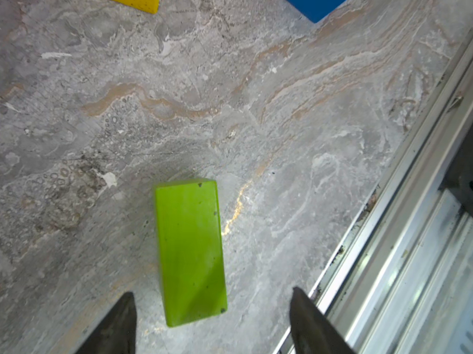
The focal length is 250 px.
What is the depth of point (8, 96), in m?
0.12
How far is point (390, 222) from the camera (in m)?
0.19
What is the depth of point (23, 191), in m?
0.12
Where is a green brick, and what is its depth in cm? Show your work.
Position in the image: (190, 250)
Edges: (159, 255), (223, 250)
Apparent span = sqrt((223 - 159)^2 + (255 - 250)^2) = 64 px
Physical span ≈ 3.0 cm
Distance = focal length * physical span / apparent span = 250 * 3.0 / 64 = 11.7 cm
